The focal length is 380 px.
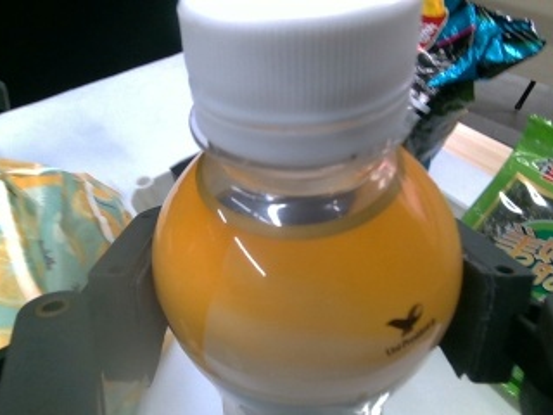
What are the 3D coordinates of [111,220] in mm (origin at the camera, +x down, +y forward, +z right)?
(11, 297, -134)

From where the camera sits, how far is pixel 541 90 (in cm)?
166.1

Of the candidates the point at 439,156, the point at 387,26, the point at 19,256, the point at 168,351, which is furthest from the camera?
the point at 439,156

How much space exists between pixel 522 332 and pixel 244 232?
5.6 centimetres

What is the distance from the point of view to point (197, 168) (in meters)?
0.07

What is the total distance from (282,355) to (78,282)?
20.6cm

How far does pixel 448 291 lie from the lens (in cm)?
7.0

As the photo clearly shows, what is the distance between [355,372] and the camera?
0.210ft

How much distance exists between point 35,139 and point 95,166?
0.12 m

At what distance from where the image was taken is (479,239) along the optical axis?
8.4 centimetres

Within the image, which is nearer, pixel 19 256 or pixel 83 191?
pixel 19 256

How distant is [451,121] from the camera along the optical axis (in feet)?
0.81

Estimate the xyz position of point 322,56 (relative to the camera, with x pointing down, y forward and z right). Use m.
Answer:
(-0.018, 0.046, 0.005)

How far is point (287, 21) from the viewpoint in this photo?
4.3cm

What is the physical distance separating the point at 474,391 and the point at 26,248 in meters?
0.28

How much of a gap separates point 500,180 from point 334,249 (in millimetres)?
240

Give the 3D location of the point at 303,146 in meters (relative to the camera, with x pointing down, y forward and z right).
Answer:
(-0.009, 0.053, 0.004)

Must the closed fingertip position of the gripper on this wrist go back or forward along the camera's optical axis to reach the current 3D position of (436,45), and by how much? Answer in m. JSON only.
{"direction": "forward", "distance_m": 0.110}

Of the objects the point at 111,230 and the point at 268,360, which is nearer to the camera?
the point at 268,360

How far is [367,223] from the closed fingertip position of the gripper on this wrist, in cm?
5.2

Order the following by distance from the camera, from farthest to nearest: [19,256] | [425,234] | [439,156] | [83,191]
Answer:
[439,156] → [83,191] → [19,256] → [425,234]

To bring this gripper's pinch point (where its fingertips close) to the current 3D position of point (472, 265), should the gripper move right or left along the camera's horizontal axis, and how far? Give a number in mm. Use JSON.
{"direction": "right", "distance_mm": 36}

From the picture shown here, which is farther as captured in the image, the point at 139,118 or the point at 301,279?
the point at 139,118

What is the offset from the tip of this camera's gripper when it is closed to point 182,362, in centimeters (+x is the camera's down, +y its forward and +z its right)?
(9.7, 13.5, -6.6)

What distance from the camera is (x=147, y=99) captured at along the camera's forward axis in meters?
0.49

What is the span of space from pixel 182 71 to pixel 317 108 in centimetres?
54.5

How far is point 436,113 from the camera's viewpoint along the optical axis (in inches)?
9.01
